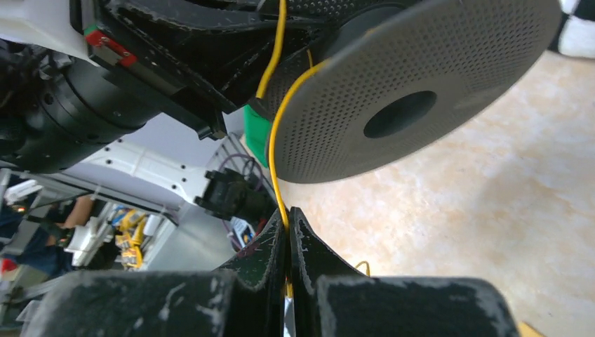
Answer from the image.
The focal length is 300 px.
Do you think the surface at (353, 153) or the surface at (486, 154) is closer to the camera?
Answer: surface at (353, 153)
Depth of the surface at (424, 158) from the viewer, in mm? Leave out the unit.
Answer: 433
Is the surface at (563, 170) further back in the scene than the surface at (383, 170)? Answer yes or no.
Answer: No
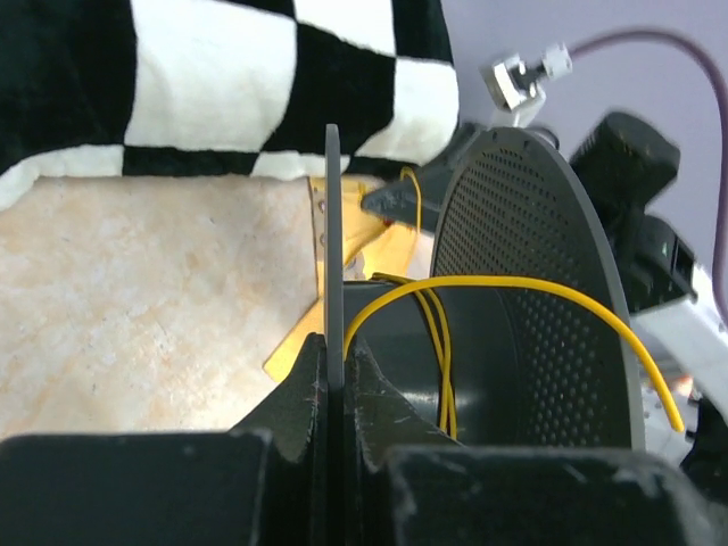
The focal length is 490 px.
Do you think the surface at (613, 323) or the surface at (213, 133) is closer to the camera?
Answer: surface at (613, 323)
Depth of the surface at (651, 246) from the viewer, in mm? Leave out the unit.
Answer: 425
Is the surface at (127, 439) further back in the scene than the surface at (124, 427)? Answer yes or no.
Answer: No
